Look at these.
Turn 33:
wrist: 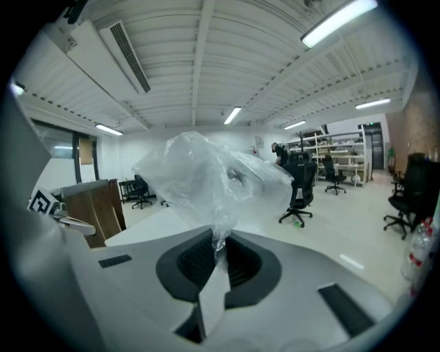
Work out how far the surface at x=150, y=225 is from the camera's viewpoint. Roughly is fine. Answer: around 2 feet
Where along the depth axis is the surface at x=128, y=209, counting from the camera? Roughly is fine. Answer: around 8 feet
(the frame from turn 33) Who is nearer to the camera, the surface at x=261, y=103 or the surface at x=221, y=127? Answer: the surface at x=261, y=103
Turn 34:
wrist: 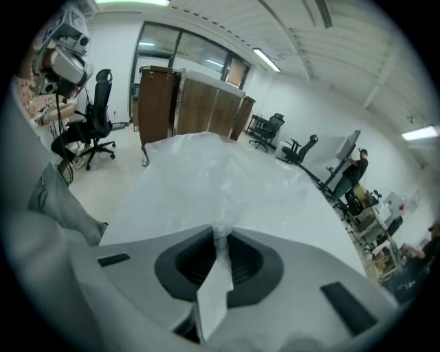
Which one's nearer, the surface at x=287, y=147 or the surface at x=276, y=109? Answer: the surface at x=287, y=147
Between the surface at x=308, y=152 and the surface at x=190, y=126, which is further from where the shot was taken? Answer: the surface at x=308, y=152
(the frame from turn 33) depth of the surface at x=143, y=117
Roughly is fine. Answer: around 9 feet
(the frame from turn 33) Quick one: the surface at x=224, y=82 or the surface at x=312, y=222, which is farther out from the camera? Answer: the surface at x=224, y=82
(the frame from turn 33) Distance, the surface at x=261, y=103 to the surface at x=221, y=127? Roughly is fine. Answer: around 6 feet
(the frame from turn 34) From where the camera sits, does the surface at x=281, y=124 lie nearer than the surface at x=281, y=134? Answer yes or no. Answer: yes
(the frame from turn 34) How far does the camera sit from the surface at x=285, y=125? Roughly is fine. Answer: around 10 feet
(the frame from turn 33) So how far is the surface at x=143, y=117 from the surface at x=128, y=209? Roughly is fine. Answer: around 10 feet
